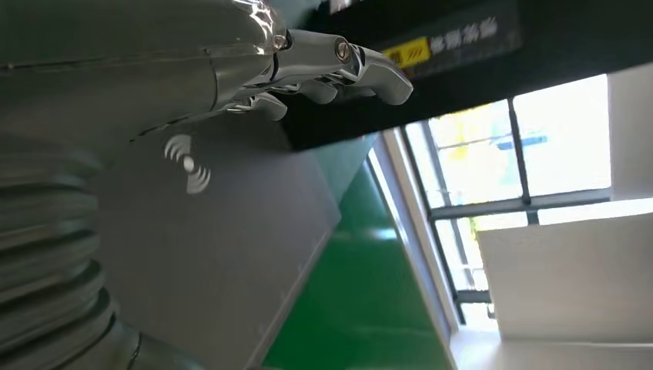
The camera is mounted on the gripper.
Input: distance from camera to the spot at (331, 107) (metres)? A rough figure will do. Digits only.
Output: 0.41
